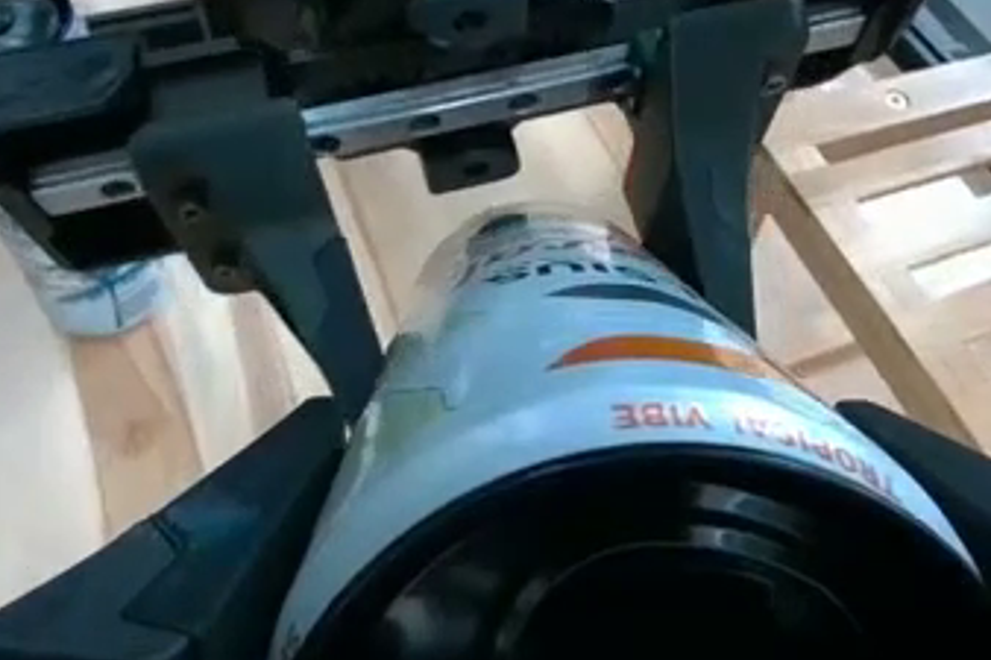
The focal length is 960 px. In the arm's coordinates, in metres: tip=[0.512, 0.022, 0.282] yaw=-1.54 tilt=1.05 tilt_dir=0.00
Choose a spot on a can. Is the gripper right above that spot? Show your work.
Can: pixel (599, 403)
Where the gripper would land: (626, 449)
Offset right in the image ≈ -0.008 m
Offset up in the image ≈ -0.018 m, after correcting for the viewing angle (in raw pixels, the point is above the landing spot)
Image right, in the arm's axes = (cos(yaw), sin(yaw)) = (cos(-1.54), sin(-1.54)) = (0.031, -1.000)
Image up, in the arm's axes = (-sin(yaw), cos(yaw)) = (1.000, 0.031)
Move = offset right * image right + offset up * image up = -0.008 * (0.031, -1.000) + (-0.018) * (1.000, 0.031) = (-0.018, 0.007) m
Goal = tip + move = (0.512, 0.022) + (-0.018, 0.007) = (0.494, 0.029) m
Length of the move = sqrt((-0.018)^2 + 0.007^2) = 0.019 m
Lined up (within 0.02 m)? 0.019 < 0.02, so yes
